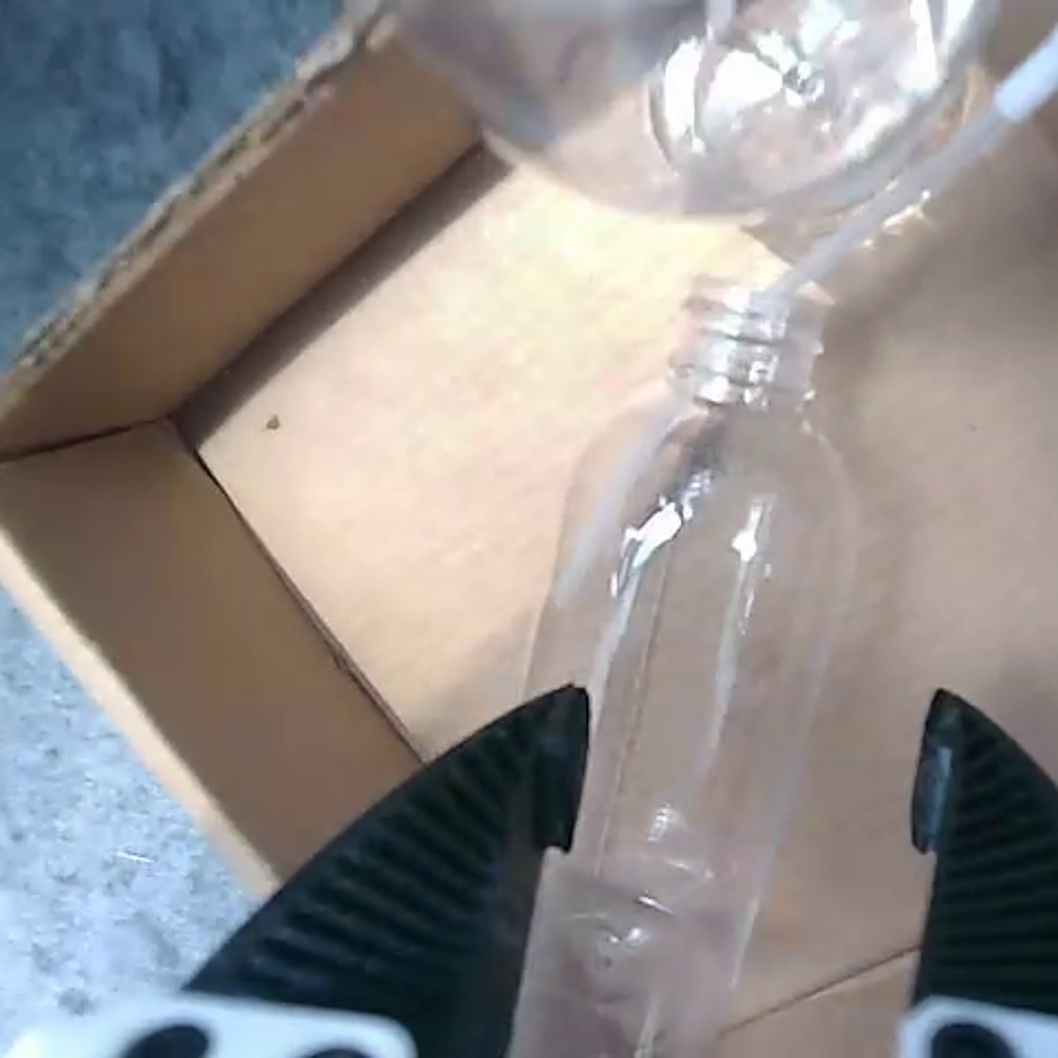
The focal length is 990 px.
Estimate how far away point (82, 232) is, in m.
0.165
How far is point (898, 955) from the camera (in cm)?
17.2
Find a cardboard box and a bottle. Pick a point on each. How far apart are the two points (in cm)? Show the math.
Cardboard box: pixel (263, 483), depth ≈ 16.8 cm
Bottle: pixel (699, 589), depth ≈ 15.9 cm
Difference in the image plane ≈ 7.6 cm
Depth difference = 16.8 - 15.9 = 0.9 cm
Total distance = √(difference in the image plane² + depth difference²) = √(7.6² + 0.9²) = 7.7 cm
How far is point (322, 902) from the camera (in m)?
0.087
